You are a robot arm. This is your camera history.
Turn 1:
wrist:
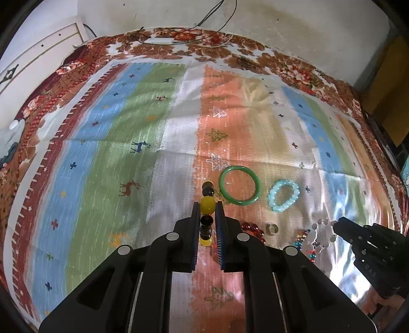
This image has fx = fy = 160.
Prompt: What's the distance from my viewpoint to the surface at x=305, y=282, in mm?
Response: 42 mm.

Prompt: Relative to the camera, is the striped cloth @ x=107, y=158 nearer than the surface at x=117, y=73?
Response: Yes.

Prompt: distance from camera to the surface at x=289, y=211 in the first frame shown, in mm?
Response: 248 mm.

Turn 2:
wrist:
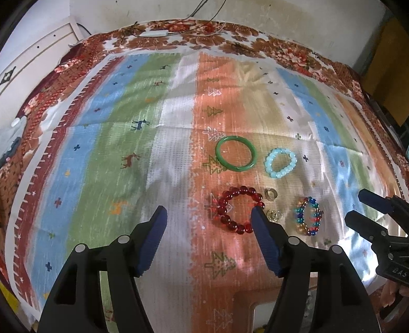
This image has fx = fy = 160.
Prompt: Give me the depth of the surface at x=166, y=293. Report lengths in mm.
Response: 146 mm.

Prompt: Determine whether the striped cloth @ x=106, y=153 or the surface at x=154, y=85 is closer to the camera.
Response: The striped cloth @ x=106, y=153.

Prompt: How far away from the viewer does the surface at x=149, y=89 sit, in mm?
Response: 351 mm.

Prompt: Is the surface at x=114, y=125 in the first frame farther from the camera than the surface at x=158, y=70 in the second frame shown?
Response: No.

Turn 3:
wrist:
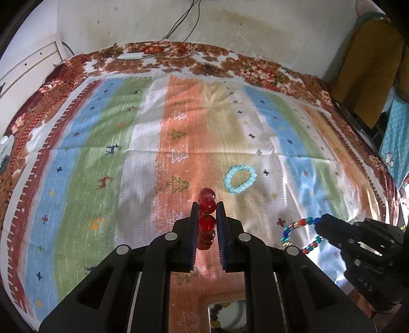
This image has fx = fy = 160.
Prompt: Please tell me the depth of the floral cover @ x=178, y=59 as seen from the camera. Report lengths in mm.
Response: 646 mm.

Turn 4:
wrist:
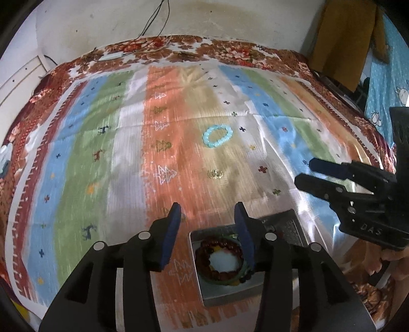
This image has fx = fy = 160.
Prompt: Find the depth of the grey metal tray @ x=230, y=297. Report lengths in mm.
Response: 162 mm.

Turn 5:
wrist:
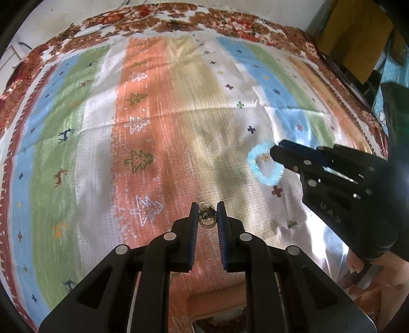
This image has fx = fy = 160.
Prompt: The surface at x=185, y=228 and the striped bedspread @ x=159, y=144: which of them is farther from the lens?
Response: The striped bedspread @ x=159, y=144.

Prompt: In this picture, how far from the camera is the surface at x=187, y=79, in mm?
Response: 295 mm.

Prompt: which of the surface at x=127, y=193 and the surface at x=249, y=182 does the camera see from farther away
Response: The surface at x=249, y=182.

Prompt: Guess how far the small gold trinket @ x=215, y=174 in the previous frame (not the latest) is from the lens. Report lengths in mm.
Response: 286 mm.

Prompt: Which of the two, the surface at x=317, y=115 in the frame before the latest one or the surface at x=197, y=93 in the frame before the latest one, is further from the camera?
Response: The surface at x=317, y=115 in the frame before the latest one.

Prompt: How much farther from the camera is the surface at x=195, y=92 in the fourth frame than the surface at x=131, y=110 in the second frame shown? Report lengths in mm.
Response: 142 mm.

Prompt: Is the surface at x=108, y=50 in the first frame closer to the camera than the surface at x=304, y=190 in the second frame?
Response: No.

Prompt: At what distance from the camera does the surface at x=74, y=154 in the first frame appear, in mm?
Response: 227 mm.

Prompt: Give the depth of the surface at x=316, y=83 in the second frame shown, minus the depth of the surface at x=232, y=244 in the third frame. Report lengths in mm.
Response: 470 mm.

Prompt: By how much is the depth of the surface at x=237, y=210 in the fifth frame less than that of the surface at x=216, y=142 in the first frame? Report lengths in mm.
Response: 98 mm.

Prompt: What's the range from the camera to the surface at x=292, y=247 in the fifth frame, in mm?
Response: 66 mm.

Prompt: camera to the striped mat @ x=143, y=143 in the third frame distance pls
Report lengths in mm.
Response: 319 mm.

